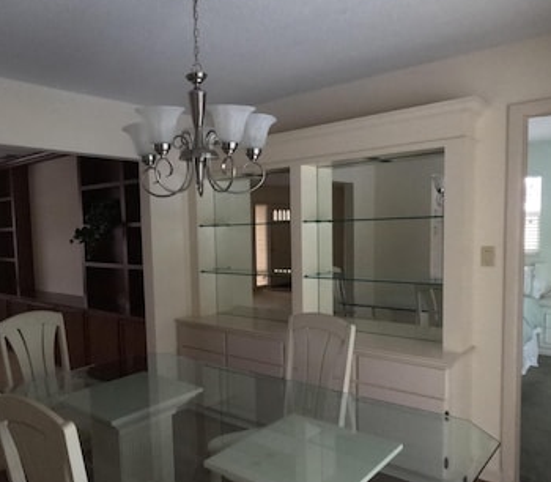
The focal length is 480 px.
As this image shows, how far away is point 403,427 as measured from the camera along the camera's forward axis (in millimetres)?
2055

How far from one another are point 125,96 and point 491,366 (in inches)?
107

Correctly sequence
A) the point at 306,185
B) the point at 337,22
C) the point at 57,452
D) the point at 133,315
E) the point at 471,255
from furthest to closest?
the point at 133,315 > the point at 306,185 > the point at 471,255 > the point at 337,22 > the point at 57,452

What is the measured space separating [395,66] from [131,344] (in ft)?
9.99

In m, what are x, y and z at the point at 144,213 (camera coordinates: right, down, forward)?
(-0.99, -0.20, 3.50)

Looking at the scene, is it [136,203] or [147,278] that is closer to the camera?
[147,278]

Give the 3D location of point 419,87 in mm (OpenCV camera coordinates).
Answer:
(786, -852, 2857)

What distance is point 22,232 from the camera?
5567mm

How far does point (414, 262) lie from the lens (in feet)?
9.80

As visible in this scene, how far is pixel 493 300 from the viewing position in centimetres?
267

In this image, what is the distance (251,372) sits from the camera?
288 centimetres

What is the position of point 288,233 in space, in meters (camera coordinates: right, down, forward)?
(0.07, -0.04, 3.27)

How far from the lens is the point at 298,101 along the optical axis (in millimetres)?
3349

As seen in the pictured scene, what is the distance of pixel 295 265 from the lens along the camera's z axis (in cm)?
317

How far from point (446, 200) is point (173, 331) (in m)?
2.11

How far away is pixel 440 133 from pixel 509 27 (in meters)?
0.52

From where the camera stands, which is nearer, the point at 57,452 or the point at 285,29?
the point at 57,452

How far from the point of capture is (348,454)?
1.65 meters

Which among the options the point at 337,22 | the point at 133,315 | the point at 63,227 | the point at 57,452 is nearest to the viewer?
the point at 57,452

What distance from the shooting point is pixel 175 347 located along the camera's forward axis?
357cm

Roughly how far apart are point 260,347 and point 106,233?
7.19ft

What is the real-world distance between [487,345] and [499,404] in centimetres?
31

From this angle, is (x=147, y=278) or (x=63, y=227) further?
(x=63, y=227)
